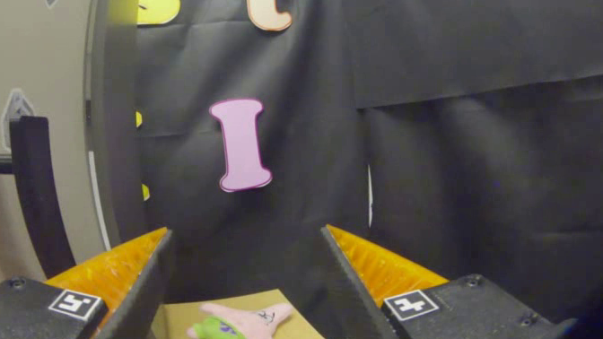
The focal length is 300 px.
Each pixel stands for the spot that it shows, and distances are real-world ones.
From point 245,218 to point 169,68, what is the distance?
590mm

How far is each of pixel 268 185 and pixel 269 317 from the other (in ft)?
1.54

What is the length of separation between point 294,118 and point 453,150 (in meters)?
0.52

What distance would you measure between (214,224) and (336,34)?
857 mm

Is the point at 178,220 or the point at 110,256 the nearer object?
the point at 110,256

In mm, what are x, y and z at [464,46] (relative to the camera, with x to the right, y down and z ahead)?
(467, -342, 625)

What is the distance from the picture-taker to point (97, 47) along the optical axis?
0.23 m

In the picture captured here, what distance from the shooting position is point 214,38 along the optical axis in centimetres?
77.9

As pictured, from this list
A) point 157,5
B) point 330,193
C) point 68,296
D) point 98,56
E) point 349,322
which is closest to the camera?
point 68,296

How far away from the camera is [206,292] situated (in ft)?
2.94

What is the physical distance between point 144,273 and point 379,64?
95.7 centimetres

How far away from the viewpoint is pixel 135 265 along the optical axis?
0.10 m

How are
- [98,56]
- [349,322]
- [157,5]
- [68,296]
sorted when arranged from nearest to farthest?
[68,296] → [349,322] → [98,56] → [157,5]

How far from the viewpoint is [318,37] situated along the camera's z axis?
923mm

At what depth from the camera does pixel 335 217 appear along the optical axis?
104.0cm

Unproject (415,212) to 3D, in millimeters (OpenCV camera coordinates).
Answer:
(392, 178, 919)

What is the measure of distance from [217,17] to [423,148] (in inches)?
31.86

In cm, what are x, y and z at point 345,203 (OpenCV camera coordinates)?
(16.5, 14.2, 104.5)

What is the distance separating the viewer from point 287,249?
99.2cm

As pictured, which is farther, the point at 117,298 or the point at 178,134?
the point at 178,134

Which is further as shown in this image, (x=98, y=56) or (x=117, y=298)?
(x=98, y=56)

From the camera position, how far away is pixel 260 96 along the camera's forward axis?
86.2 centimetres

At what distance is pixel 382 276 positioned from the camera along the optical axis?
10.8 cm
